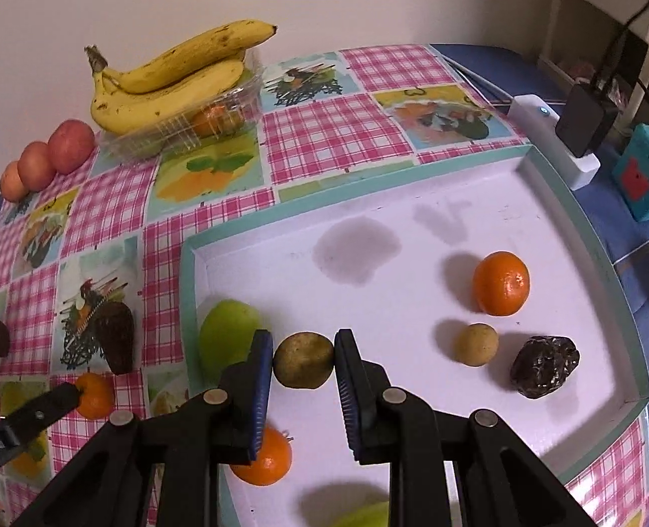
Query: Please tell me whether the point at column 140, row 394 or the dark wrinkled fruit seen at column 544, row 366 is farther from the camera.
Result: The more distant is the point at column 140, row 394.
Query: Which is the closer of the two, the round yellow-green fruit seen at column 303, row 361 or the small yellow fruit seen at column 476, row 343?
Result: Pretty sure it's the round yellow-green fruit.
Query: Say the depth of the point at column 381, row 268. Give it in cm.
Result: The point at column 381, row 268 sits about 20.1 cm away.
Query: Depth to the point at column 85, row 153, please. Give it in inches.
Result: Depth: 12.3 in.
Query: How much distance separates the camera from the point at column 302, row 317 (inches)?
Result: Depth: 7.6 in.
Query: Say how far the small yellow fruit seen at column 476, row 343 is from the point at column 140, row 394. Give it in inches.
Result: They're about 8.8 in apart.
